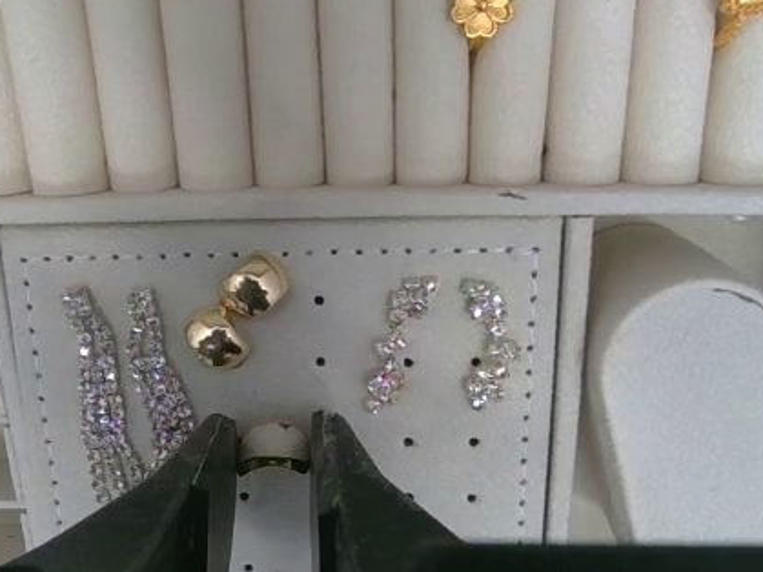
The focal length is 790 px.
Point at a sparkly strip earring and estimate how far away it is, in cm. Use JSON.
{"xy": [414, 294], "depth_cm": 14.0}
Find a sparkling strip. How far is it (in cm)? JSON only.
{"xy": [152, 370], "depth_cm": 14.9}
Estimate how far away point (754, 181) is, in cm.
13.4
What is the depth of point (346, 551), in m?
0.08
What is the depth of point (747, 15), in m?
0.12
